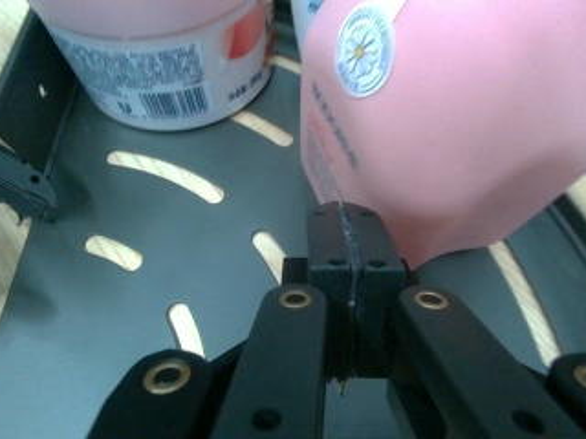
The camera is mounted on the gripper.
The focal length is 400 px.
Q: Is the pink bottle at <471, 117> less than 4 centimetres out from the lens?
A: No.
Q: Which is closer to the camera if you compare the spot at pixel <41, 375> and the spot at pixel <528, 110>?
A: The spot at pixel <528, 110>.
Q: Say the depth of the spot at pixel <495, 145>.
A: 8.8 centimetres.
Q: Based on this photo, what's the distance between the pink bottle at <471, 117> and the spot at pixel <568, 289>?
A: 9.7 centimetres.
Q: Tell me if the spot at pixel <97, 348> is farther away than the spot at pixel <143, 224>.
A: No.
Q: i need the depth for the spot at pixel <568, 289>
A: 14.3 centimetres.
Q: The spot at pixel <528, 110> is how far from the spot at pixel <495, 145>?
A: 1.0 centimetres.
